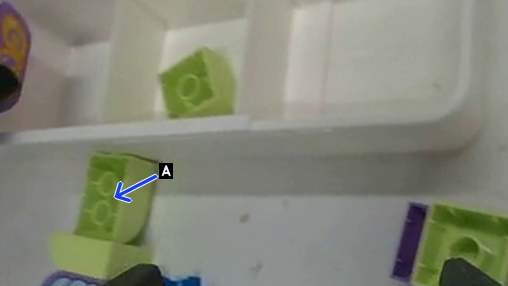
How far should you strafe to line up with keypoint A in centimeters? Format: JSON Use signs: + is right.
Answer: {"right_cm": -10.4}
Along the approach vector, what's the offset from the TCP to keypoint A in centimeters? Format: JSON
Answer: {"value_cm": 13.1}
